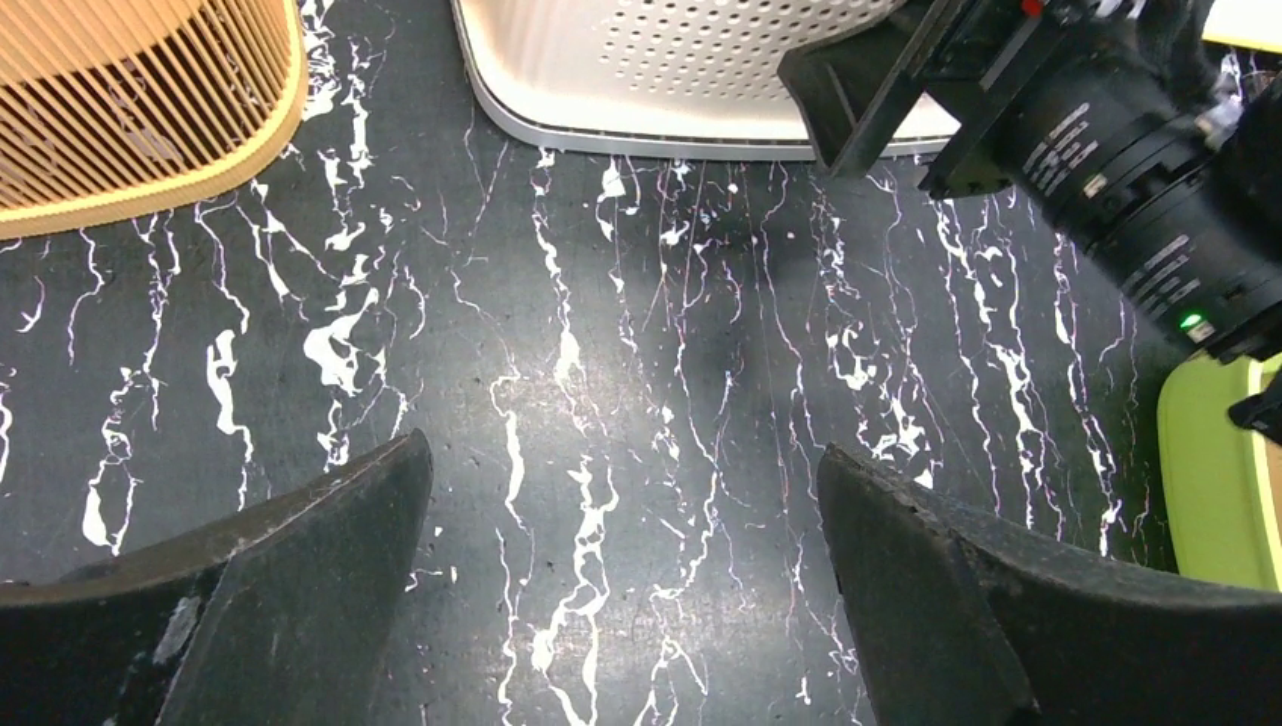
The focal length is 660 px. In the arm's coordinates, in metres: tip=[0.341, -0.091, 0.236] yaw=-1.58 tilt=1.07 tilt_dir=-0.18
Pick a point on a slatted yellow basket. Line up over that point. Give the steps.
Slatted yellow basket: at (153, 86)
Where the gripper would land: (509, 468)
Error right in the image ≈ -0.158 m
Error up in the image ≈ 0.151 m
Image right, in the arm's axes = (cos(yaw), sin(yaw)) = (cos(-1.58), sin(-1.58)) = (-0.009, -1.000)
Image up, in the arm's axes = (-sin(yaw), cos(yaw)) = (1.000, -0.009)
Move = error right × image right + error up × image up = -0.158 × (-0.009, -1.000) + 0.151 × (1.000, -0.009) = (0.152, 0.157) m
New position = tip + move = (0.341, -0.091) + (0.152, 0.157) = (0.493, 0.066) m
Distance to move = √(0.152² + 0.157²) = 0.219 m
Lined up before the move (within 0.02 m)? 0.219 ≥ 0.02, so no
